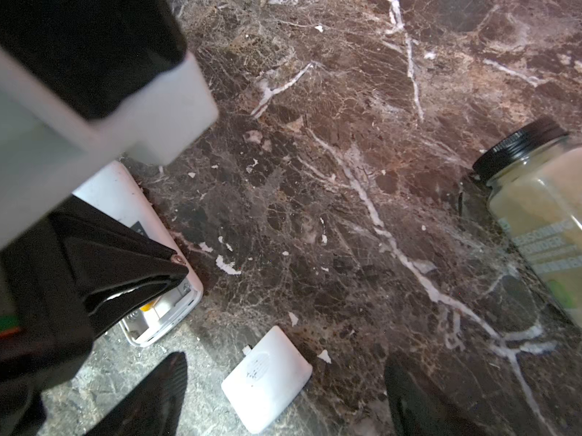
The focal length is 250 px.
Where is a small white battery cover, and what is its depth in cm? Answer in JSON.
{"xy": [266, 380], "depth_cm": 14.7}
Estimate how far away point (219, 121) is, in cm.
21.5
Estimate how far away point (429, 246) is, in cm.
16.3
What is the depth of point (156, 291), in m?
0.143
